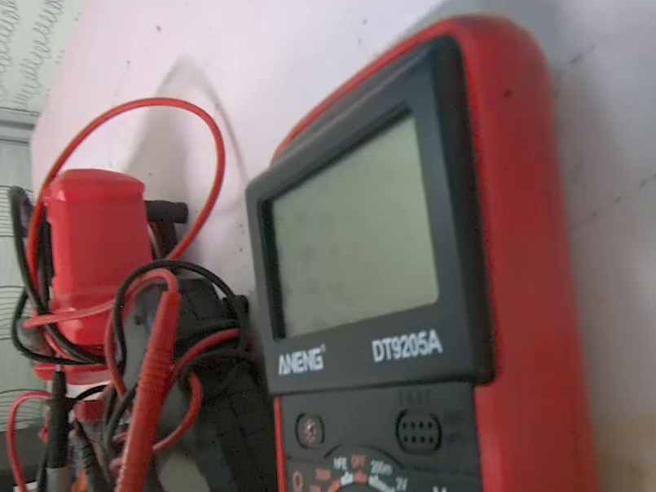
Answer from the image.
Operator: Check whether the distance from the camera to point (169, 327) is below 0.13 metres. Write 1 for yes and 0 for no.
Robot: 0
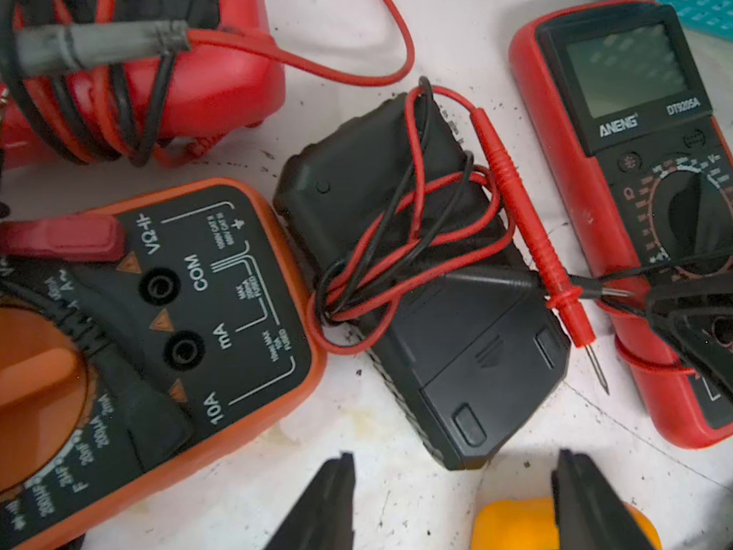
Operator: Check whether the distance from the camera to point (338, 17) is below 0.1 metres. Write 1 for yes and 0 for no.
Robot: 0
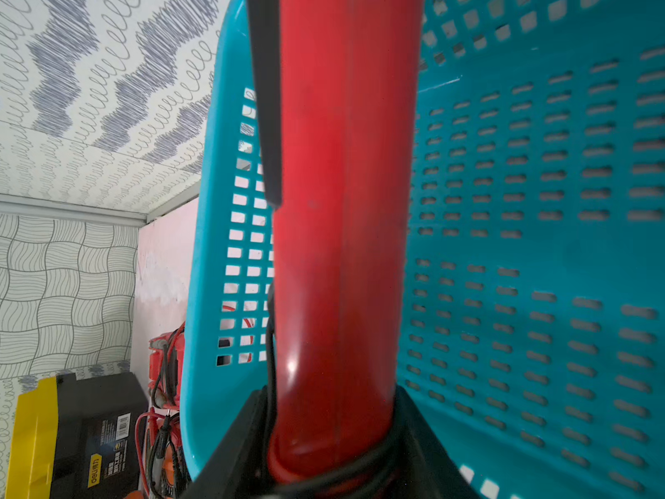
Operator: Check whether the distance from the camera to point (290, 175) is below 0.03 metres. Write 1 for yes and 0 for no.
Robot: 0
